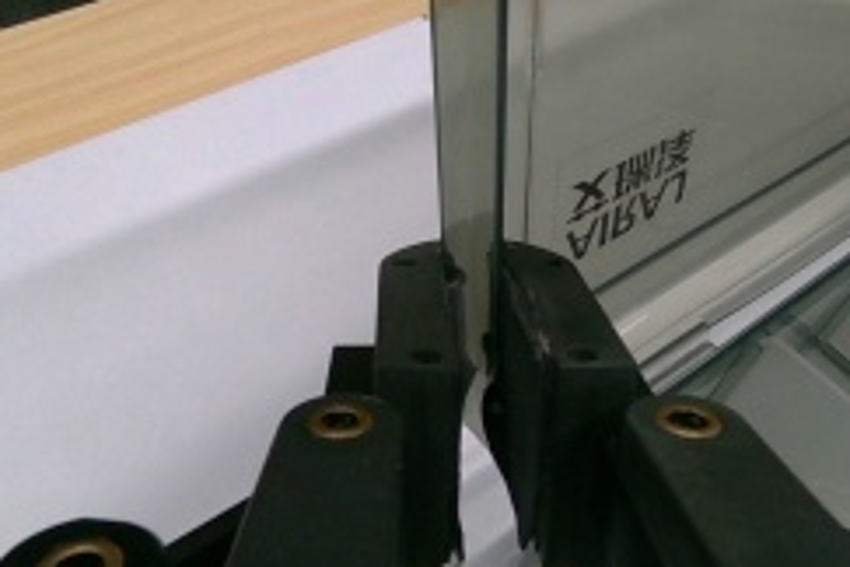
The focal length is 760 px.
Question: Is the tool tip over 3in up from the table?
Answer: Nope.

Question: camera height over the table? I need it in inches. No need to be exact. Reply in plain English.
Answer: It's 6in up.

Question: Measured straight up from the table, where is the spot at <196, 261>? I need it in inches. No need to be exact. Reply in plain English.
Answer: It's 0in up.

